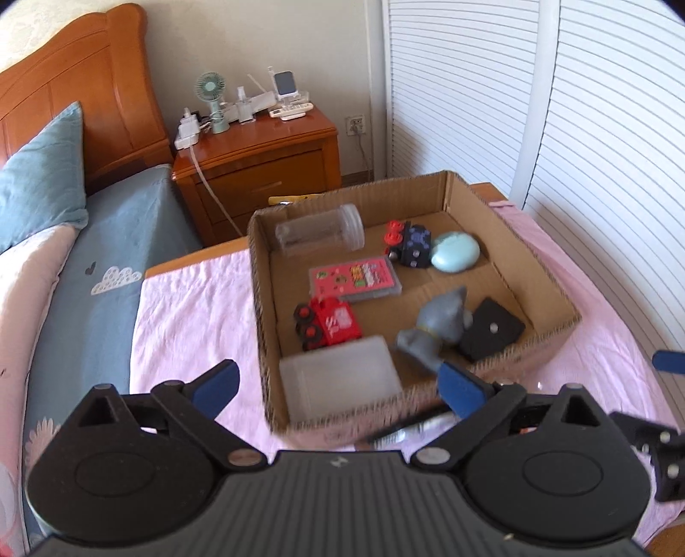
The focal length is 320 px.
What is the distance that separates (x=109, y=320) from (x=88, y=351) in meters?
0.071

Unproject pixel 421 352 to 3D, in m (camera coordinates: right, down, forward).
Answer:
(0.060, 0.055, 0.232)

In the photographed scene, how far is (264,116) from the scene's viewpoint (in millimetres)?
935

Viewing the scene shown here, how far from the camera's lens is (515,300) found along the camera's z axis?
0.296m

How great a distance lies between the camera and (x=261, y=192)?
2.909 feet

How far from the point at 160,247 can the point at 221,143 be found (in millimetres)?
384

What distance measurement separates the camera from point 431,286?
0.319 meters

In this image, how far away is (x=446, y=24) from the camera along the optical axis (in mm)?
634

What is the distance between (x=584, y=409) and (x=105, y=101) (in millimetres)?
1147

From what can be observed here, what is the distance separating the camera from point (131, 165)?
81.3cm

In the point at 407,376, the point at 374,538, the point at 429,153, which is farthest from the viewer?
the point at 429,153

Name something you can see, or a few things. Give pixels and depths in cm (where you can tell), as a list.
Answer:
- smooth mint oval case (455,258): 32.0 cm
- red blocky toy car (328,323): 26.4 cm
- frosted rectangular box (343,381): 22.0 cm
- dark cube toy (413,246): 32.4 cm
- flat black square plate (493,330): 26.6 cm
- clear ribbed-cap jar (319,233)

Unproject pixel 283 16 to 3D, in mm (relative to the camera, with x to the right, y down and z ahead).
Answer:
(-201, -921, 824)

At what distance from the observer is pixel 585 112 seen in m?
0.374

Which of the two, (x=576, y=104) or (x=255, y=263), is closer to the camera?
(x=255, y=263)

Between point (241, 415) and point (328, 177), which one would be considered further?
point (328, 177)

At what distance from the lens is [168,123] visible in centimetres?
91.3

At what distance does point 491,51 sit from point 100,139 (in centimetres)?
112.2
